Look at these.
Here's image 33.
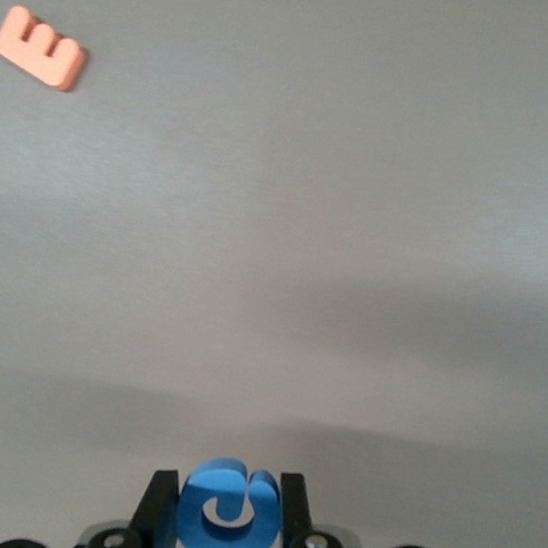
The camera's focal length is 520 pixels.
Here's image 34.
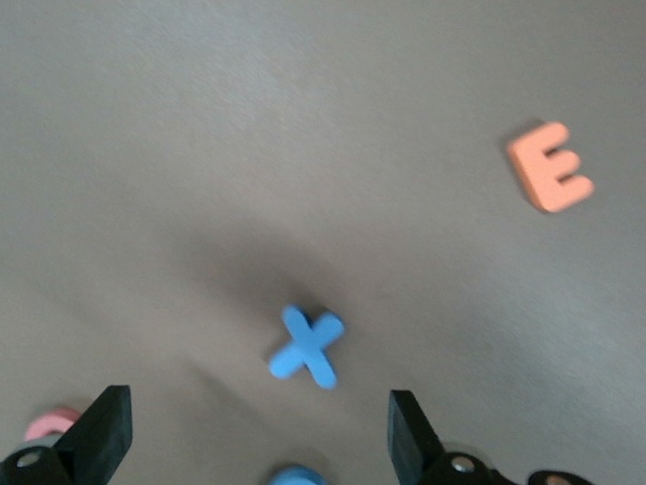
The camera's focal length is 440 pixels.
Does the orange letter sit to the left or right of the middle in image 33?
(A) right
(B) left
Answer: B
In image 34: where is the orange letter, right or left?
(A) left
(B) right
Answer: B
